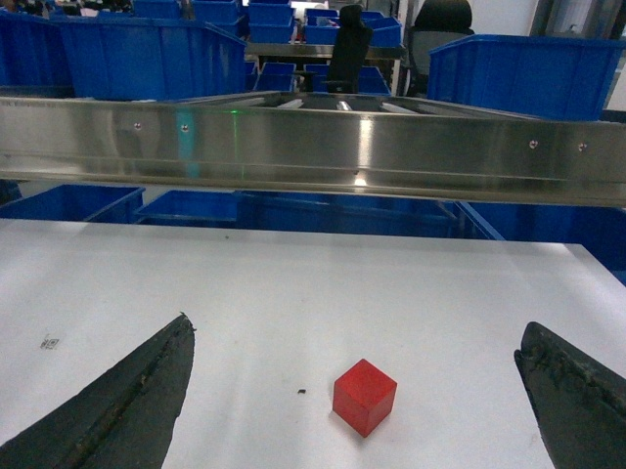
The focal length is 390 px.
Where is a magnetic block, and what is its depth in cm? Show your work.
Pixel: (364, 397)
Edge pixels: (342, 419), (384, 372)
Size in the image = √((384 − 342)² + (419 − 372)²) = 63 px
Physical size ≈ 4.9 cm
Depth = focal length × physical size ÷ size in the image = 390 × 4.9 ÷ 63 = 30.3 cm
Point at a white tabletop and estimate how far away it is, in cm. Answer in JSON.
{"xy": [294, 283], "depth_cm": 46.5}
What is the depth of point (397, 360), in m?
0.370
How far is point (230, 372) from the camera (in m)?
0.348
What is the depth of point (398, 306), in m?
0.440
